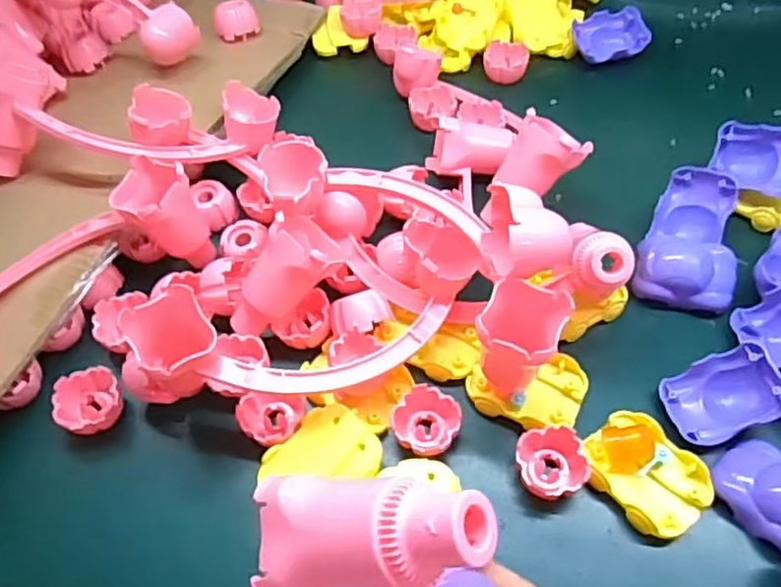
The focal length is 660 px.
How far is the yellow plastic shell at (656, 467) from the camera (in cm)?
46.4
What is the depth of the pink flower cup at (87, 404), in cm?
51.3
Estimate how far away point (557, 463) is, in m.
0.454
